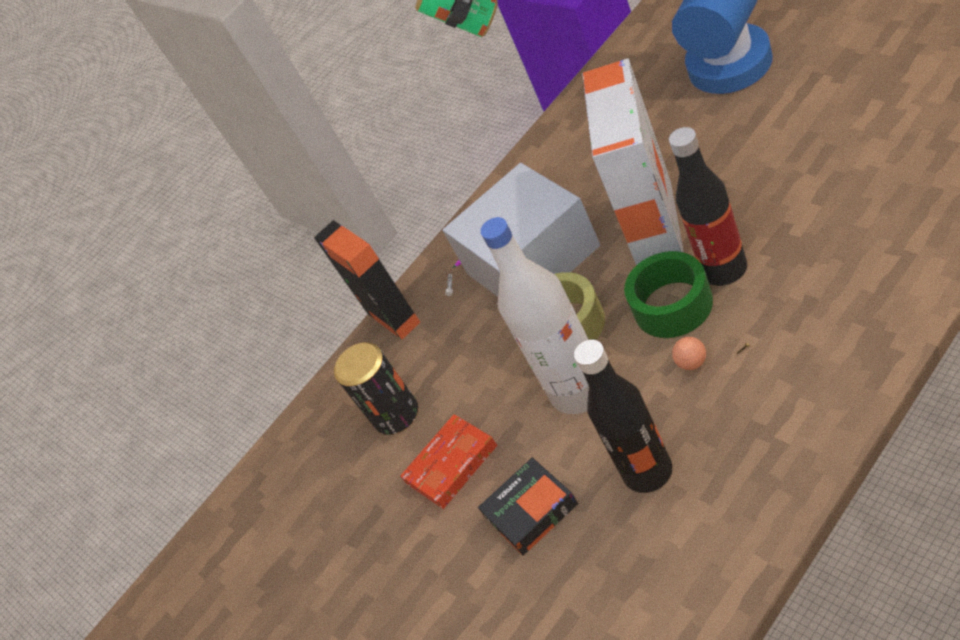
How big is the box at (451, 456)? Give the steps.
Actual size ~ 10.4 cm
Edge pixels: (421, 493), (476, 428)
Size in pixels = sqrt((476 - 421)**2 + (493 - 428)**2) = 85 px
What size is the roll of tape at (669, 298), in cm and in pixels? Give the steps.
Actual size ~ 11.2 cm
Edge pixels: (655, 254), (682, 335)
Size in pixels = sqrt((682 - 655)**2 + (335 - 254)**2) = 85 px
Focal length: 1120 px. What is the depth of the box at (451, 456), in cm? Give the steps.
Depth = focal length * actual size / size in pixels = 1120 * 10.4 / 85 = 137.0 cm
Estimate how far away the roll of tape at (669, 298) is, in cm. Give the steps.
Depth = focal length * actual size / size in pixels = 1120 * 11.2 / 85 = 147.6 cm
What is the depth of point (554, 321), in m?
1.249
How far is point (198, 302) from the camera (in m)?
3.165
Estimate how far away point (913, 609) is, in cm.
192.0
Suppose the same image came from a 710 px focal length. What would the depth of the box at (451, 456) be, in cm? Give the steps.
Depth = focal length * actual size / size in pixels = 710 * 10.4 / 85 = 86.9 cm
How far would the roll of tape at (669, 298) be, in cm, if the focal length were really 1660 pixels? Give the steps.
Depth = focal length * actual size / size in pixels = 1660 * 11.2 / 85 = 218.7 cm
